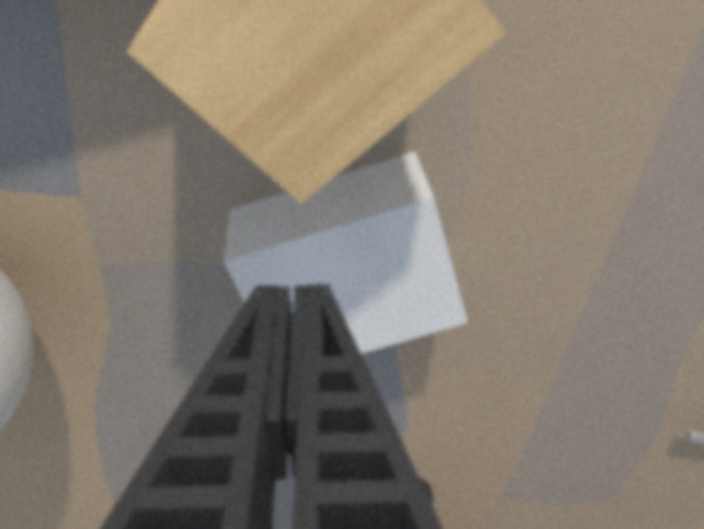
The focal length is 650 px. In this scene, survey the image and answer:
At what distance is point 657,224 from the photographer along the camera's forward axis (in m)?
0.18

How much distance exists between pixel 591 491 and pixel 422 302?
0.464 ft

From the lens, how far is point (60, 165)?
154 mm

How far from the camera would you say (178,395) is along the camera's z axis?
0.671 feet

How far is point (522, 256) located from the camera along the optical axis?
18.5 centimetres

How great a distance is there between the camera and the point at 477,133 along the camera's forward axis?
0.16 metres

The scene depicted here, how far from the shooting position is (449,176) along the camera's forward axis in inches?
6.58

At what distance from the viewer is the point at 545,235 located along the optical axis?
0.18 meters

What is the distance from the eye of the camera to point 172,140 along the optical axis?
0.15 metres

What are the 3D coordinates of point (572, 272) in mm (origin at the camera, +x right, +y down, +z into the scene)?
(64, 2, 191)

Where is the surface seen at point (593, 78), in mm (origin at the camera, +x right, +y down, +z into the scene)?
(59, -45, 155)
